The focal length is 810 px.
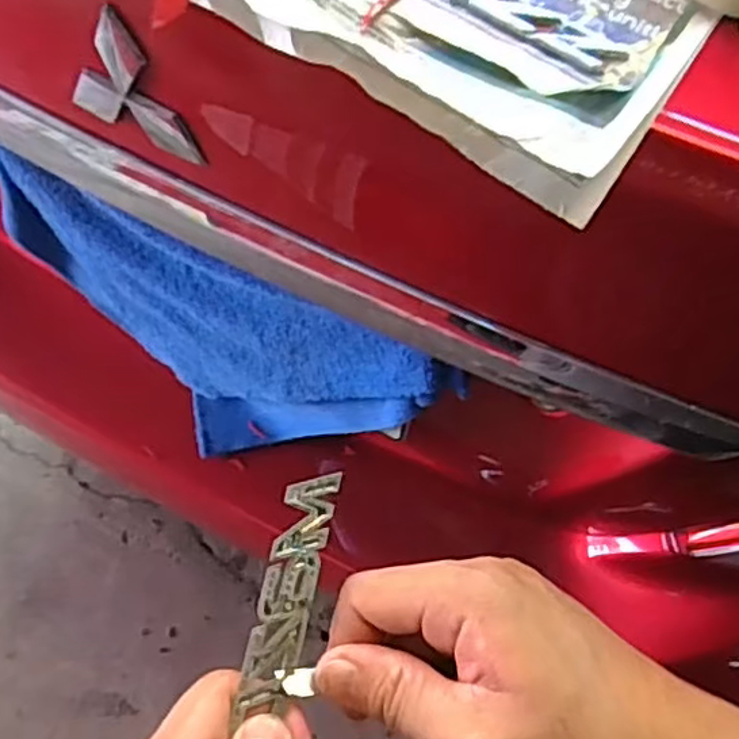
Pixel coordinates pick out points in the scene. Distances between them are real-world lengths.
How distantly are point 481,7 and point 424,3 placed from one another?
0.026 m

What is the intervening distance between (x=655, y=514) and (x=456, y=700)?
60.2cm

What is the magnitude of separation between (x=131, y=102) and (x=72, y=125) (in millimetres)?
74

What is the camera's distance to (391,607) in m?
0.268

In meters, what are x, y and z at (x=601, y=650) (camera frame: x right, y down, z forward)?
(0.076, 0.092, 0.251)

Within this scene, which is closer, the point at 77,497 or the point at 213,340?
the point at 213,340

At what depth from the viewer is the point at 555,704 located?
0.767 feet

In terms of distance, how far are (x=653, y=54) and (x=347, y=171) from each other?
0.221 meters

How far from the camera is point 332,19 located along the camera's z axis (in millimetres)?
382

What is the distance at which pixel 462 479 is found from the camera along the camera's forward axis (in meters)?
0.798

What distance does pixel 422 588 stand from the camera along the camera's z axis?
0.266 metres

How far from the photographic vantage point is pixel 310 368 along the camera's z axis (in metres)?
0.676

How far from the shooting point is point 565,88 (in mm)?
366

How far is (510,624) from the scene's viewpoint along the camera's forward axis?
9.80 inches

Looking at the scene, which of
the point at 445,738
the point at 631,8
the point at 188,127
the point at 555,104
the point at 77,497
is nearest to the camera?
the point at 445,738

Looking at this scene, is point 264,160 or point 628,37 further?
point 264,160

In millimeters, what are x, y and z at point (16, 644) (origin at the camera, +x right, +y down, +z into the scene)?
(-597, 475, 1401)

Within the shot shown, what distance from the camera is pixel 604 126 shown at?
35.0cm

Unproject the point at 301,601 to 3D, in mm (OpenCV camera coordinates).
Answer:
(-23, 82, 279)

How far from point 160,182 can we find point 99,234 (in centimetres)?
16.9

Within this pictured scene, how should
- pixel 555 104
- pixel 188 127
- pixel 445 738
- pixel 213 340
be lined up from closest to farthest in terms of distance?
pixel 445 738
pixel 555 104
pixel 188 127
pixel 213 340

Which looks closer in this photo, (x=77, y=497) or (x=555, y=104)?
(x=555, y=104)
